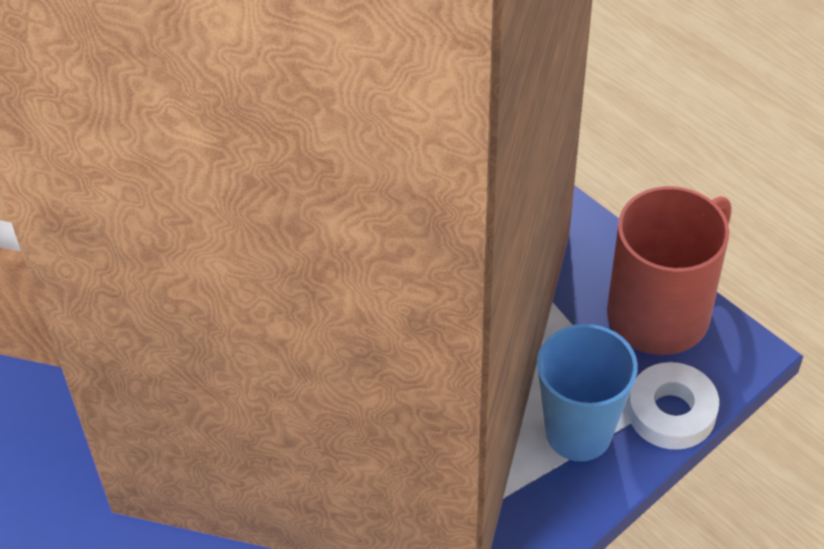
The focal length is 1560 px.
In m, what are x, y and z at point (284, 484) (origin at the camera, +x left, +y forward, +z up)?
(0.089, 1.091, -0.147)

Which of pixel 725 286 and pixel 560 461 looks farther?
pixel 725 286

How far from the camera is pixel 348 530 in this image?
1.121 m

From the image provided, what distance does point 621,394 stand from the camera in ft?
3.743

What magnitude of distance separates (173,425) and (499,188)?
1.181 ft

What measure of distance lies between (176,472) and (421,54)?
0.494m

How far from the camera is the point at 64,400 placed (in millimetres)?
1263

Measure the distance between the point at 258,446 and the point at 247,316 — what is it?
0.152 meters

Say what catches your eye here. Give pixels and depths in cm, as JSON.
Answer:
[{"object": "mug", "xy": [661, 293], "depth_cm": 121.6}]

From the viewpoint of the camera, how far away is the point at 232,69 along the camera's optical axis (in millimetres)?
767

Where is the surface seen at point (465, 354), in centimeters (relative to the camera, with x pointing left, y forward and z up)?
(-3.1, 90.9, -4.7)

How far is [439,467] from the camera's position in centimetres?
101.9

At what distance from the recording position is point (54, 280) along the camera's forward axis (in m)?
0.958

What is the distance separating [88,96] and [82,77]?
0.014 metres

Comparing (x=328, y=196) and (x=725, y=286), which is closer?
(x=328, y=196)

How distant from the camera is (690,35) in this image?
2367 millimetres

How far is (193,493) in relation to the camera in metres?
1.137

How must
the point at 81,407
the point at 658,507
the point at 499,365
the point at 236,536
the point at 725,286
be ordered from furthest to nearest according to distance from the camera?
the point at 725,286, the point at 658,507, the point at 236,536, the point at 81,407, the point at 499,365
